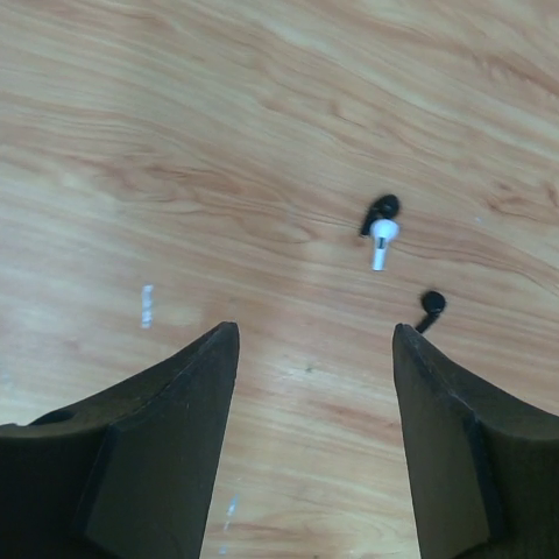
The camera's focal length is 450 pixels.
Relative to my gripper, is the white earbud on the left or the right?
Right, that's it.
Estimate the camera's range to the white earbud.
Somewhere near 28.4 cm.
